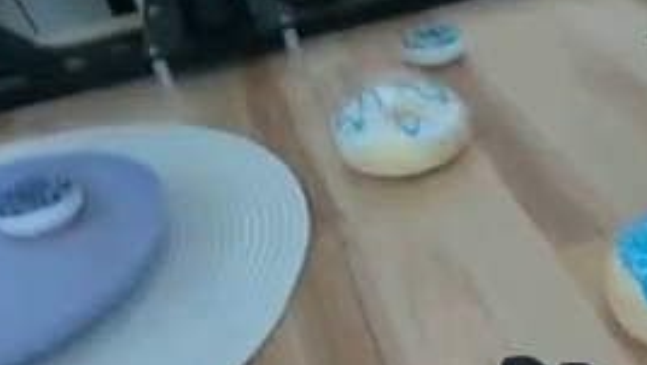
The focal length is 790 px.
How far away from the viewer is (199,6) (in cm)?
68.4

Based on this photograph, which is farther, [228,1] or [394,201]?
[228,1]

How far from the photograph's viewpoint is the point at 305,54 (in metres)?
0.664

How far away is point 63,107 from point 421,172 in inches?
12.99

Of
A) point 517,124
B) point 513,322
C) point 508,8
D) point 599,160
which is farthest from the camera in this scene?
point 508,8

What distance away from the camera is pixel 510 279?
36.7 cm

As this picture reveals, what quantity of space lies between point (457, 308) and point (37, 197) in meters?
0.265

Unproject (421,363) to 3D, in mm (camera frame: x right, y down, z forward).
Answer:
(42, 78, 334)

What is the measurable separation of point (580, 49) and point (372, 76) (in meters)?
0.156

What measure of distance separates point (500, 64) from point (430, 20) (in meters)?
0.117

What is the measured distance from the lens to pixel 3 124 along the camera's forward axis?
667mm

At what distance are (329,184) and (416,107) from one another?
0.069 metres

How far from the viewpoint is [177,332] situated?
0.389 m

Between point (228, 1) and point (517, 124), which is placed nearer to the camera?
point (517, 124)

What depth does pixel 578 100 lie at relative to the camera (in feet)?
1.654

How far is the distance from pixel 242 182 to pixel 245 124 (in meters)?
0.085

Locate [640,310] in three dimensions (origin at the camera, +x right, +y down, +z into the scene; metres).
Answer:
(0.127, 0.051, 0.299)

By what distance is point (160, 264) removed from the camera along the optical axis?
1.449 feet

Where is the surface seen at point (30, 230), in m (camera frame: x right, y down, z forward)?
(-0.161, 0.029, 0.481)

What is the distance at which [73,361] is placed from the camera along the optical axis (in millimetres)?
390

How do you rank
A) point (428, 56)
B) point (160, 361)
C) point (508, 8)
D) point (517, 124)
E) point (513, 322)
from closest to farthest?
point (513, 322)
point (160, 361)
point (517, 124)
point (428, 56)
point (508, 8)

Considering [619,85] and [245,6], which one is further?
[245,6]

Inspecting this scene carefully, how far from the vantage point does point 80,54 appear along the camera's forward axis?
2.309 feet
